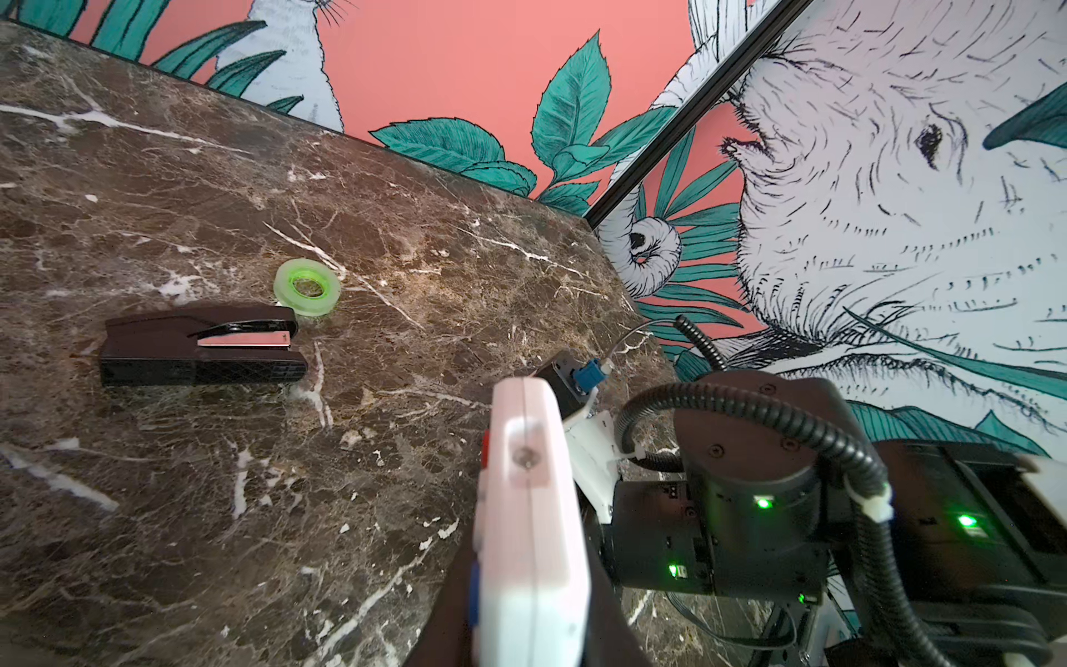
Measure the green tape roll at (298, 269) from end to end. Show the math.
Actual span: about 5.0 cm
Opposite edges: (300, 314), (313, 260)
Apparent span = sqrt((313 - 300)^2 + (314 - 260)^2) = 56 px
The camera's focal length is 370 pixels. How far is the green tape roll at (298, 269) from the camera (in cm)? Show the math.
Depth = focal length * actual span / apparent span = 370 * 5.0 / 56 = 33.0 cm
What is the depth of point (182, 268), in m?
0.281
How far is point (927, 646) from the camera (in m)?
0.146
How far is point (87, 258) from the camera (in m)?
0.249
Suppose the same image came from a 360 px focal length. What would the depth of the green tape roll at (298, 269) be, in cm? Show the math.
Depth = focal length * actual span / apparent span = 360 * 5.0 / 56 = 32.1 cm
